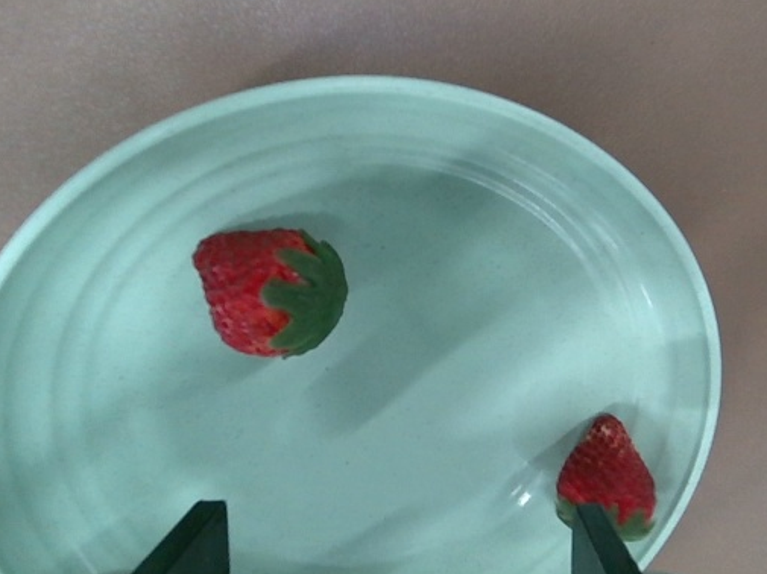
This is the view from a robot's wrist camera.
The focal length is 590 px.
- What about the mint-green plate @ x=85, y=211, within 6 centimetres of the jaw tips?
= No
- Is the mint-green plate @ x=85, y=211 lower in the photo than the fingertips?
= No
